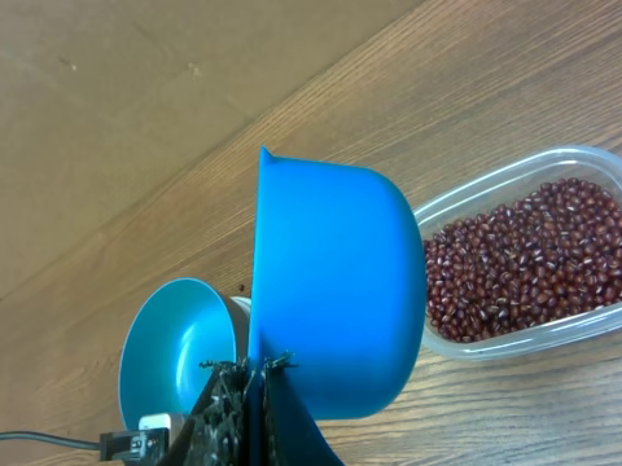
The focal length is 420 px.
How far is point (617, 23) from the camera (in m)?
0.339
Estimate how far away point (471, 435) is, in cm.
31.3
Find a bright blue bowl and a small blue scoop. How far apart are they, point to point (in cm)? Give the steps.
Bright blue bowl: pixel (175, 369), depth ~ 46.7 cm
Small blue scoop: pixel (336, 304), depth ~ 9.6 cm
Offset across the image ~ 17.8 cm
Depth offset = 46.7 - 9.6 = 37.1 cm
Straight-line distance = sqrt(offset across the image**2 + depth offset**2) = sqrt(17.8**2 + 37.1**2) = 41.1 cm
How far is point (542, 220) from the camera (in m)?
0.290
